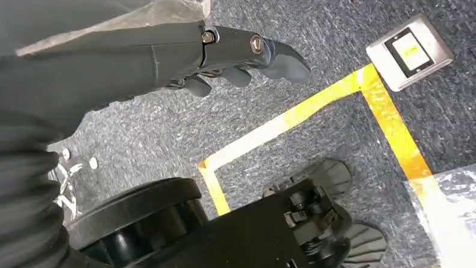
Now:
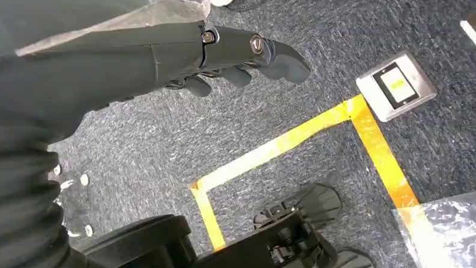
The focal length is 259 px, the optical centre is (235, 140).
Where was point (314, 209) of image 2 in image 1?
[323, 182]
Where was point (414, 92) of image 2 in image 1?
[429, 58]
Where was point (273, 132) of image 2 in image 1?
[280, 107]
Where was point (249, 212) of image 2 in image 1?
[257, 189]
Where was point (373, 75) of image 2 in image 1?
[385, 43]
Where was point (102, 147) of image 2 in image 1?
[108, 130]
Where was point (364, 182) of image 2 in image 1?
[375, 155]
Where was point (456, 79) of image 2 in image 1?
[474, 42]
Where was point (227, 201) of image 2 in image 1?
[235, 179]
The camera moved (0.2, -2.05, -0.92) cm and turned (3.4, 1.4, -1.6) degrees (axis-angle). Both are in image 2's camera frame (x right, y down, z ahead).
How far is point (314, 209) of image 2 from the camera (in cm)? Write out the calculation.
In image 1: (323, 182)
Lens distortion: small
Without the rotation = (323, 182) rotated by (-3.4, -1.4, 1.6) degrees = (316, 200)
Parallax in y = 200 - 209 = -9 px, too small to triangulate
Depth ~ 62.6 cm
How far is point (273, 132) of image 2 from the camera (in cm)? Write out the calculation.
In image 1: (280, 107)
Lens distortion: small
Without the rotation = (280, 107) rotated by (-3.4, -1.4, 1.6) degrees = (274, 124)
Parallax in y = 124 - 132 = -8 px, too small to triangulate
Depth ~ 68.5 cm
